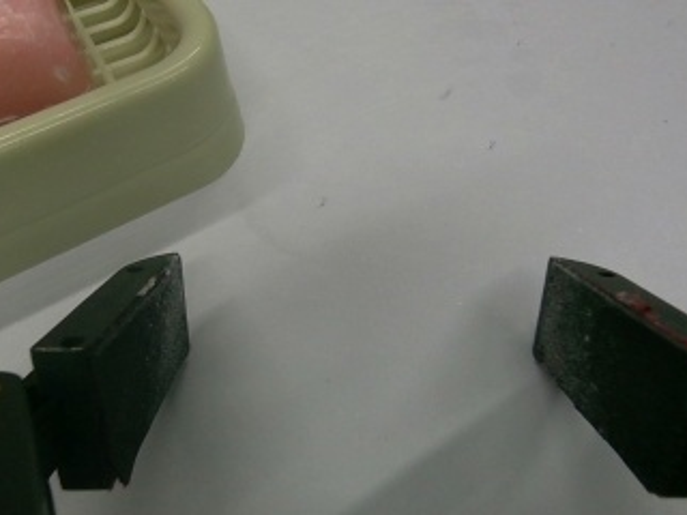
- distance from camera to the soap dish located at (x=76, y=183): 10 cm
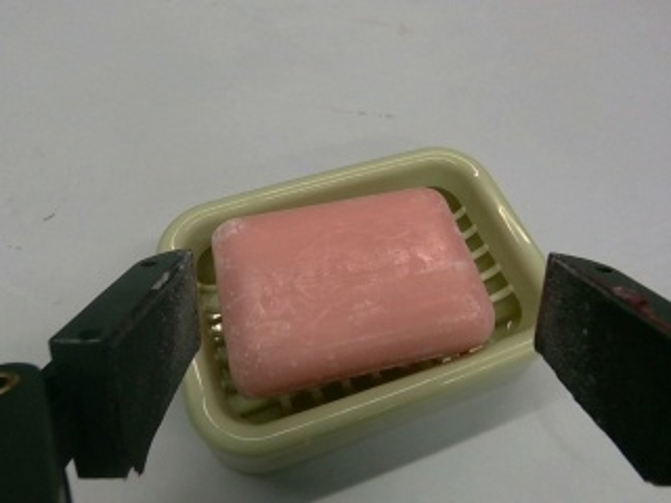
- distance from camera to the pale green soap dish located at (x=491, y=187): 17 cm
